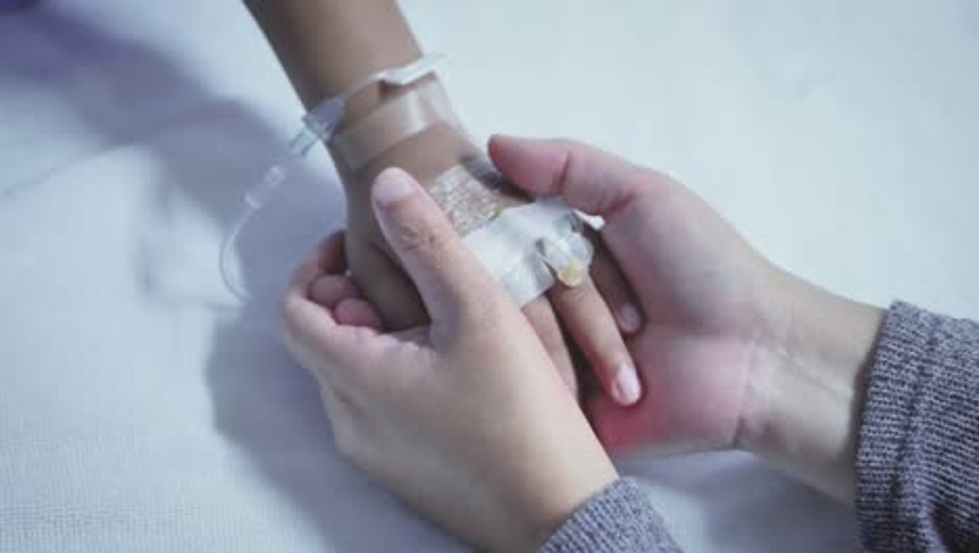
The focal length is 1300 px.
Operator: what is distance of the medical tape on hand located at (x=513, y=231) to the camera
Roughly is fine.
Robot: 52 cm.
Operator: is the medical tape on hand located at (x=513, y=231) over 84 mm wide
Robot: No.
